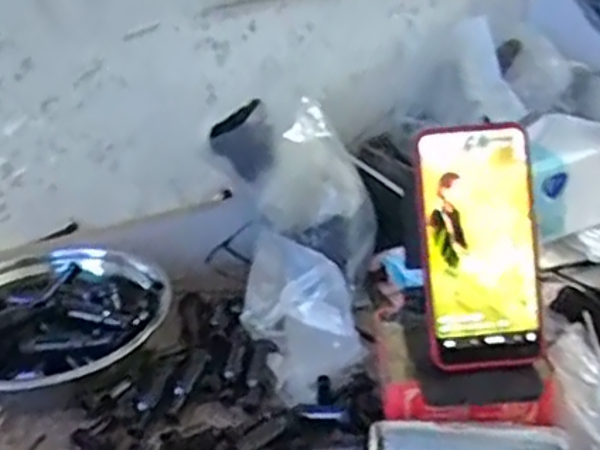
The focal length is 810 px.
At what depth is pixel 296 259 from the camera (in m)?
0.726

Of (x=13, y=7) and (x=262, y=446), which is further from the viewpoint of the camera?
(x=13, y=7)

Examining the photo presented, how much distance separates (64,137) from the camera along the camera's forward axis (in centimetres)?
77.8

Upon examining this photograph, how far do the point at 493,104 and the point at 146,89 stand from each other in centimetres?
34.8

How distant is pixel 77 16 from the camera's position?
737 millimetres

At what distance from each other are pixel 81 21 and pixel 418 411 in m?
0.457

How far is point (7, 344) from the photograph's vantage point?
59.6cm

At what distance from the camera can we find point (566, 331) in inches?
24.54

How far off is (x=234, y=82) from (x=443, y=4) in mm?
253

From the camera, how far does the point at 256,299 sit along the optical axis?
69.3 cm

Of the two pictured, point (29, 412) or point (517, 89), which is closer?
point (29, 412)

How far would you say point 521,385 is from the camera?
0.547m

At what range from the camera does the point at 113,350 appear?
615 millimetres

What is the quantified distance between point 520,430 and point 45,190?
1.609 feet

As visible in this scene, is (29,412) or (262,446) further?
(29,412)

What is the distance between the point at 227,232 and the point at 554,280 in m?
0.332

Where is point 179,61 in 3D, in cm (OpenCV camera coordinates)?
(-11.8, -15.9, 78.8)

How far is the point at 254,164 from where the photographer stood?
0.703 metres

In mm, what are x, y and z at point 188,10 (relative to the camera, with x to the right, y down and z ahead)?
(-105, -203, 765)

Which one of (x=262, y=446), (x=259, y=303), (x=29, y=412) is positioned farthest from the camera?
(x=259, y=303)

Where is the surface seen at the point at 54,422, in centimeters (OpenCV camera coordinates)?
(-18.8, 15.1, 61.6)

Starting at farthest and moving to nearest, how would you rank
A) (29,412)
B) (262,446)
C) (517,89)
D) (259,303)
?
(517,89), (259,303), (29,412), (262,446)

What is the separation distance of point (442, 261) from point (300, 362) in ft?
0.527
